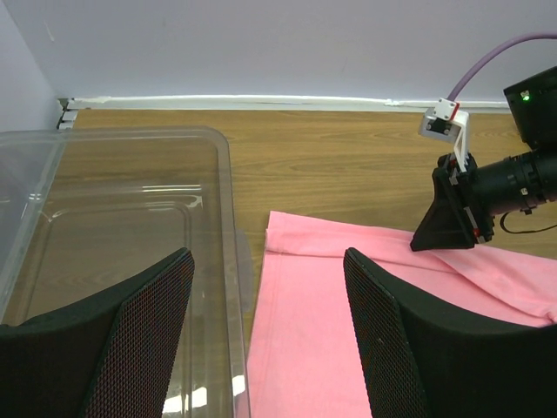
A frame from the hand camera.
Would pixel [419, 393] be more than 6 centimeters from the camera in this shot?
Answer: yes
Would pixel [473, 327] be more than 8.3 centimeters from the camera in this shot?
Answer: no
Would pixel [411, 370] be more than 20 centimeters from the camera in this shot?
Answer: no
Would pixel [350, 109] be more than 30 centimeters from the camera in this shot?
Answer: yes
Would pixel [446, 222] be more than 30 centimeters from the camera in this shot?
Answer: yes
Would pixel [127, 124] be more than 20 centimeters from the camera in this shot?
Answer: yes
